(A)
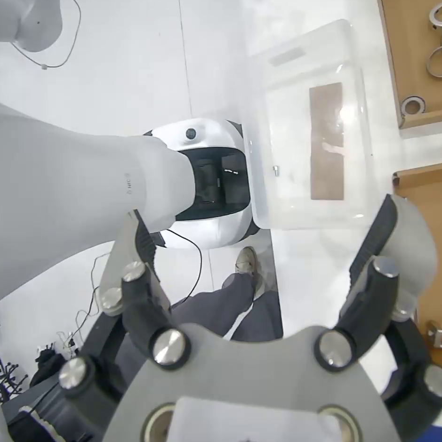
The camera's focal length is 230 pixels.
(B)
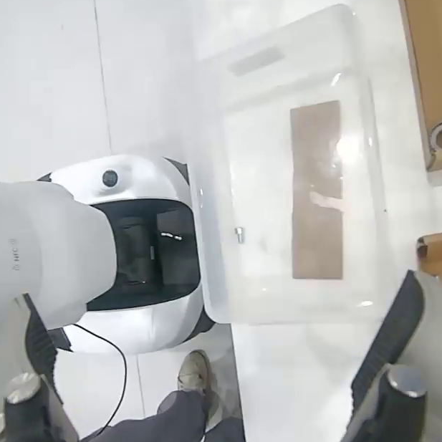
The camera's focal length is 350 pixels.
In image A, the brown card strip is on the right.
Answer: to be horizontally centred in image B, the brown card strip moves left.
